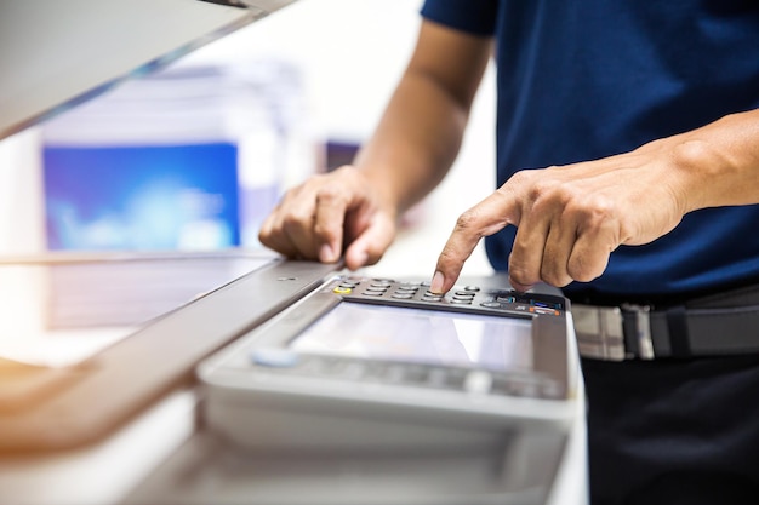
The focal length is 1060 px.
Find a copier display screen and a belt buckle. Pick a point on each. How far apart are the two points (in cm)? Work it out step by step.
Copier display screen: pixel (421, 337), depth ≈ 60.8 cm
Belt buckle: pixel (612, 332), depth ≈ 79.2 cm
Difference across the image ≈ 15.1 cm
Depth difference = 79.2 − 60.8 = 18.4 cm
Total distance = √(difference across the image² + depth difference²) = √(15.1² + 18.4²) = 23.8 cm
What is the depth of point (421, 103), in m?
0.980
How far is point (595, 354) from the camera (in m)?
0.800
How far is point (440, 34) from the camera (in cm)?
98.0
